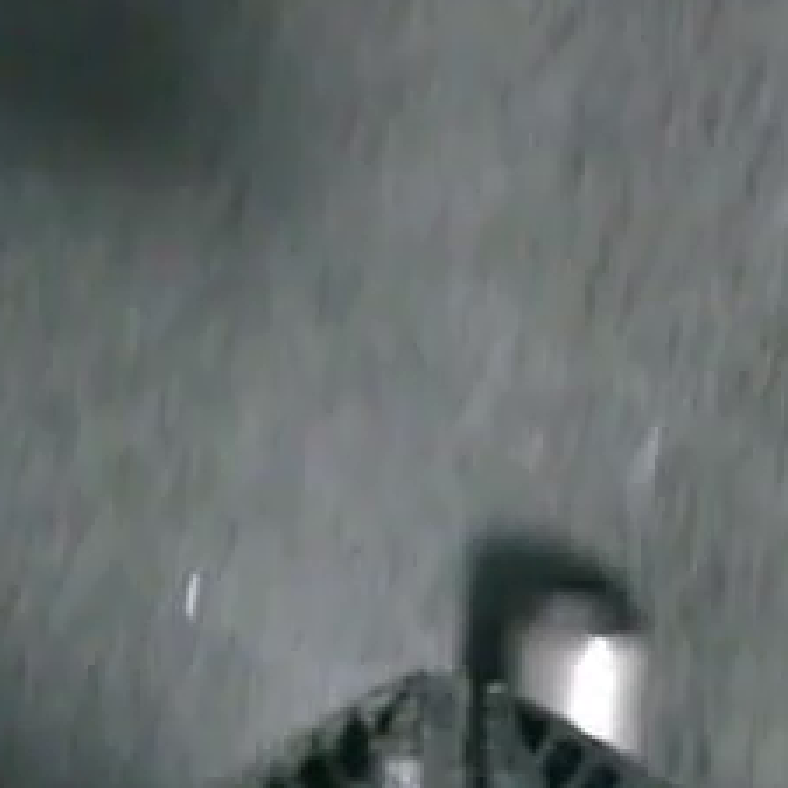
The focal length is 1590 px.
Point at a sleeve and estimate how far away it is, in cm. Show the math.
Location: (576, 670)
Edges: (517, 630), (644, 697)
Size in pixels = √((644 - 517)² + (697 - 630)²) = 144 px
True size ≈ 1.8 cm
Distance = focal length · true size / size in pixels = 1590 · 1.8 / 144 = 19.9 cm
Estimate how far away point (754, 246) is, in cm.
19.1
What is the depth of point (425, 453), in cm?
19.3
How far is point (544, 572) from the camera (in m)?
0.197
